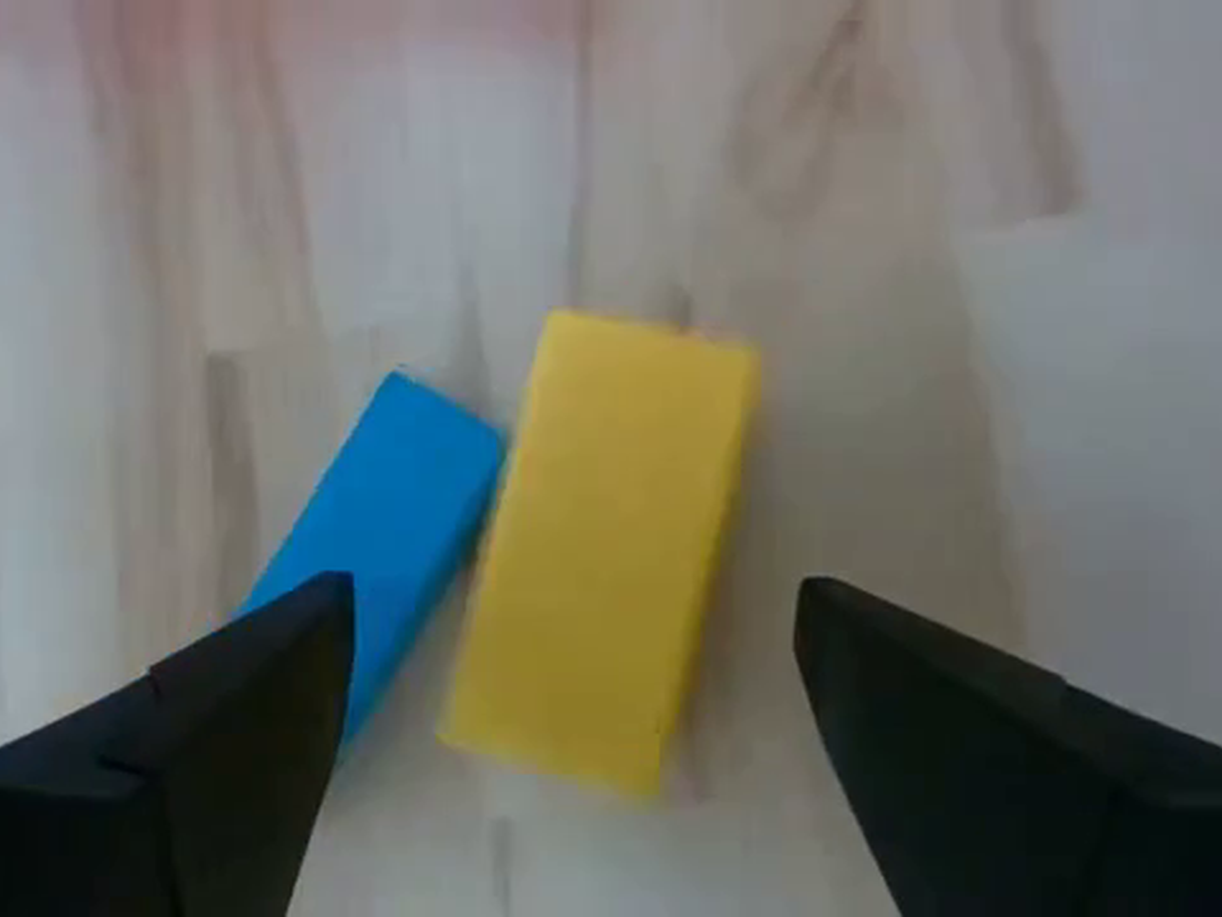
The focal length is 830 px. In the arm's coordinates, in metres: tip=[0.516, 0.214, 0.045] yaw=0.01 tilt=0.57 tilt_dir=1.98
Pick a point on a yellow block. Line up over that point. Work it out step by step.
Yellow block: pixel (602, 551)
Where the gripper would land: (579, 609)
Gap right in the picture ≈ 0.003 m
Gap up in the picture ≈ 0.008 m
Picture right, in the arm's axes = (cos(yaw), sin(yaw)) = (cos(0.01), sin(0.01)) = (1.000, 0.010)
Picture up, in the arm's axes = (-sin(yaw), cos(yaw)) = (-0.010, 1.000)
Move = gap right × picture right + gap up × picture up = 0.003 × (1.000, 0.010) + 0.008 × (-0.010, 1.000) = (0.003, 0.008) m
Target = tip + move = (0.516, 0.214) + (0.003, 0.008) = (0.519, 0.222) m
Length of the move = √(0.003² + 0.008²) = 0.009 m
Lined up before moving (within 0.02 m)? 0.009 < 0.02, so yes
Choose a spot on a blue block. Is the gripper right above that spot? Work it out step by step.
Blue block: pixel (375, 533)
Where the gripper would land: (579, 609)
Gap right in the picture ≈ -0.033 m
Gap up in the picture ≈ 0.011 m
Picture right, in the arm's axes = (cos(yaw), sin(yaw)) = (cos(0.01), sin(0.01)) = (1.000, 0.010)
Picture up, in the arm's axes = (-sin(yaw), cos(yaw)) = (-0.010, 1.000)
Move = gap right × picture right + gap up × picture up = -0.033 × (1.000, 0.010) + 0.011 × (-0.010, 1.000) = (-0.033, 0.011) m
Target = tip + move = (0.516, 0.214) + (-0.033, 0.011) = (0.483, 0.225) m
Length of the move = √((-0.033)² + 0.011²) = 0.035 m
Lined up (within 0.02 m)? 0.035 ≥ 0.02, so no
